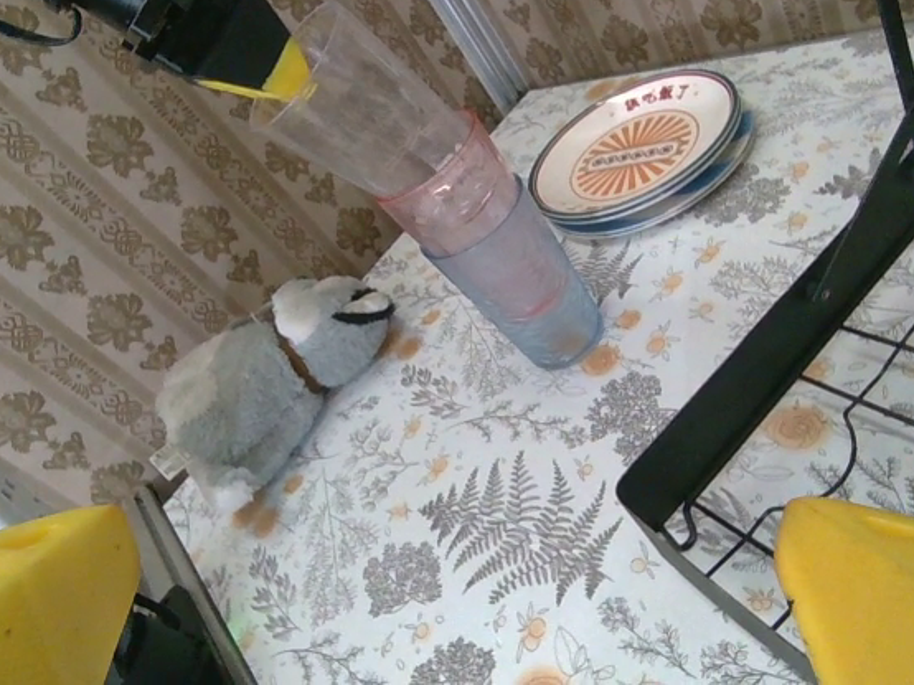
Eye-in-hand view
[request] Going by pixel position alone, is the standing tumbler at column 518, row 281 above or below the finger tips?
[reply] above
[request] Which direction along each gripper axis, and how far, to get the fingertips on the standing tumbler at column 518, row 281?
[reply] 4.8 centimetres to the right, 10.5 centimetres down, 32.0 centimetres forward
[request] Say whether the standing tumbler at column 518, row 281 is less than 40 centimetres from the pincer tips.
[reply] yes
